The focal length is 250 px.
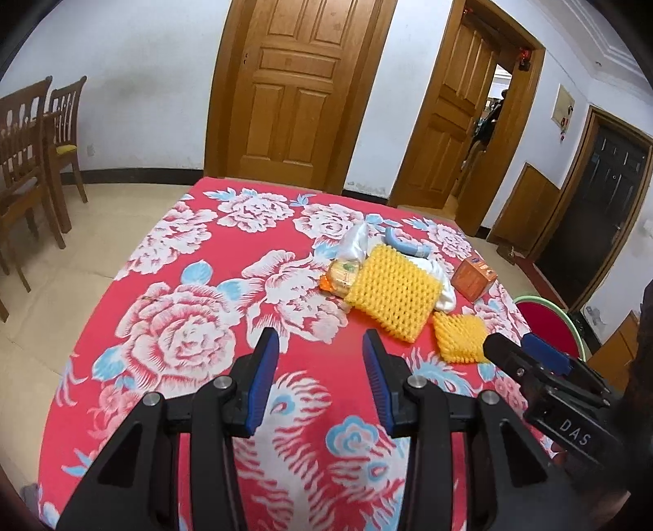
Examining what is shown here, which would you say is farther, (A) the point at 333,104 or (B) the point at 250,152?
(B) the point at 250,152

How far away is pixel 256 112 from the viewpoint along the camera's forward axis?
143.7cm

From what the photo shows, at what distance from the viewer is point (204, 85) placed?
1093 mm

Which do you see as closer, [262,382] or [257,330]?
[262,382]

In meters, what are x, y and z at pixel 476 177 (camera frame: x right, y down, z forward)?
(1.403, -0.851, 1.873)

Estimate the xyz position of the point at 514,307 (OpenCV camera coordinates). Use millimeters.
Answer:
(309, 61, 316)

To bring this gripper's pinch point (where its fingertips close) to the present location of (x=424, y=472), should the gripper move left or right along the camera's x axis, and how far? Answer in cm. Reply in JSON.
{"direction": "right", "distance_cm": 2.4}

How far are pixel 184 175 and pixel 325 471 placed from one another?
6.019ft

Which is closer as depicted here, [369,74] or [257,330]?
[257,330]

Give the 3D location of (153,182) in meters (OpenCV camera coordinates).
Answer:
(-1.247, -0.640, 1.453)

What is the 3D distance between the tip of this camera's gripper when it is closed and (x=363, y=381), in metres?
0.081

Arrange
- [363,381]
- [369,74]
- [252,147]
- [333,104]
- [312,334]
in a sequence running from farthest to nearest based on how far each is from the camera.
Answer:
[252,147], [333,104], [369,74], [312,334], [363,381]

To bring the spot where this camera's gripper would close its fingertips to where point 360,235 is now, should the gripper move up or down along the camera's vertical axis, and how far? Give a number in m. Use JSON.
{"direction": "up", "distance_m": 0.075}

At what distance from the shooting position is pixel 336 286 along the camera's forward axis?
243 millimetres

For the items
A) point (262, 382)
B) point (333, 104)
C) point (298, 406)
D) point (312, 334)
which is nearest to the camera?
point (262, 382)

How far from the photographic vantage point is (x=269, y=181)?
5.835 ft

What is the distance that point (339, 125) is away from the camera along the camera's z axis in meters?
1.527

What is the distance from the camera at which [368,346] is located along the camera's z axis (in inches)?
4.36

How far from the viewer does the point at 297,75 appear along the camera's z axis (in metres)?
1.294

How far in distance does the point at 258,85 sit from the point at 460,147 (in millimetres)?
1792

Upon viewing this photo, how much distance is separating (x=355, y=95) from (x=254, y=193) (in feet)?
4.299

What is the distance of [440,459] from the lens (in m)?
0.044

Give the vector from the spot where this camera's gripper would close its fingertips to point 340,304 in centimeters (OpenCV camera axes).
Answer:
(1.7, -0.1, 11.3)

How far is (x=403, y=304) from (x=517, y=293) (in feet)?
6.108

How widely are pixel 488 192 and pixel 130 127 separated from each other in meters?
2.845

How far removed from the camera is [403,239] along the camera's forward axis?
1.263 ft

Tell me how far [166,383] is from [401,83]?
5.670 feet
